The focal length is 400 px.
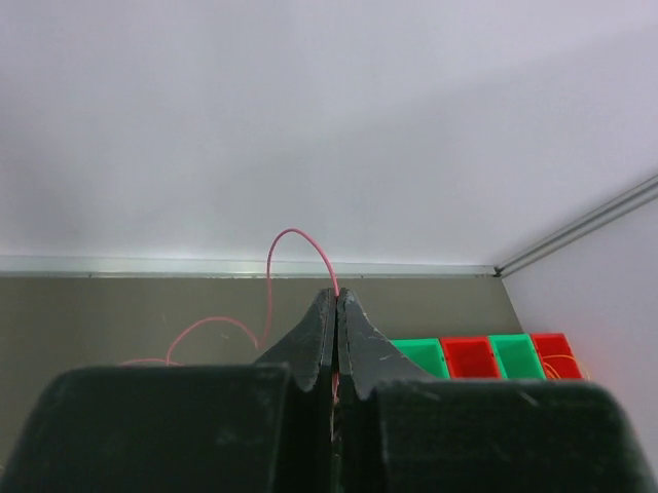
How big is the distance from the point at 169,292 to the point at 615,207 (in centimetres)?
83.1

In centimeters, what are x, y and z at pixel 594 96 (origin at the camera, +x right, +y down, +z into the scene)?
(31.7, -18.4, 48.3)

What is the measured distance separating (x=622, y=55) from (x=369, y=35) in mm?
297

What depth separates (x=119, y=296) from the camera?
1.756 feet

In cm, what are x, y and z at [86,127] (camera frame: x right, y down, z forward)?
(-22.6, -10.9, 36.3)

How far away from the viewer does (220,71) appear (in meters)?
0.342

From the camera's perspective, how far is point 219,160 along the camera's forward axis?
0.442 meters

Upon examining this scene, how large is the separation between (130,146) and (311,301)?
1.241 feet

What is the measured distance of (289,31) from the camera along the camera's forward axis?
1.057ft

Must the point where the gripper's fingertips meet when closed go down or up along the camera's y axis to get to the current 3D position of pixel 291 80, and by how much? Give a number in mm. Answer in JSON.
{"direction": "up", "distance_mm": 172}

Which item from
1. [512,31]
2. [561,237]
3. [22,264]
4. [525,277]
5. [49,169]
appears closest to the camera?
[512,31]

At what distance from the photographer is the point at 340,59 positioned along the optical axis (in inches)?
14.08

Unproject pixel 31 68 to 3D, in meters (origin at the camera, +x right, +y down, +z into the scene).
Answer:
(-0.231, -0.136, 0.303)

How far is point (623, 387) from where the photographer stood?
77.3cm

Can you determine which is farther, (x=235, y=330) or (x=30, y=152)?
(x=235, y=330)

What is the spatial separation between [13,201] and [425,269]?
2.286 feet

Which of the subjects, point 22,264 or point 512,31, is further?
point 22,264

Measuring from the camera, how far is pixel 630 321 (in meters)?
0.770

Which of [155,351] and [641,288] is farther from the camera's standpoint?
[641,288]

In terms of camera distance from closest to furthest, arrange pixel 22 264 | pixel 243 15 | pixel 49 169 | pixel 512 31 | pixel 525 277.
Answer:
pixel 243 15, pixel 512 31, pixel 49 169, pixel 22 264, pixel 525 277

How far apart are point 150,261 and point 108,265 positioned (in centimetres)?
5.5

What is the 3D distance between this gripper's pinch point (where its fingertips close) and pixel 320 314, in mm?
37

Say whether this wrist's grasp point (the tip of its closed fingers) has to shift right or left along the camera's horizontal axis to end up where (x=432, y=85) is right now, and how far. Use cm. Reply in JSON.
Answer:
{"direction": "right", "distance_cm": 10.0}

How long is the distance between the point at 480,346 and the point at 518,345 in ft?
0.377

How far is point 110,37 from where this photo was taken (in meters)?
0.295

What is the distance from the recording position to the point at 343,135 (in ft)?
1.474

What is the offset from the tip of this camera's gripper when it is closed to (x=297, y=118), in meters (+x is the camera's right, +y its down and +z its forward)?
(-0.039, -0.151, 0.262)
